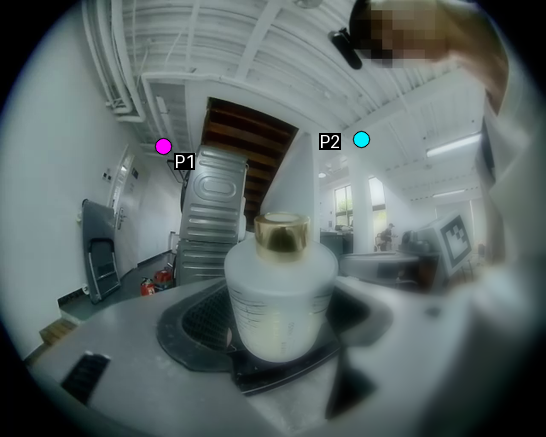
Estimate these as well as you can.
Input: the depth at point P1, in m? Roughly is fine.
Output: 1.7
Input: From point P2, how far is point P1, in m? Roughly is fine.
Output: 3.4
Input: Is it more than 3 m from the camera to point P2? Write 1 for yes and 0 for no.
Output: 0
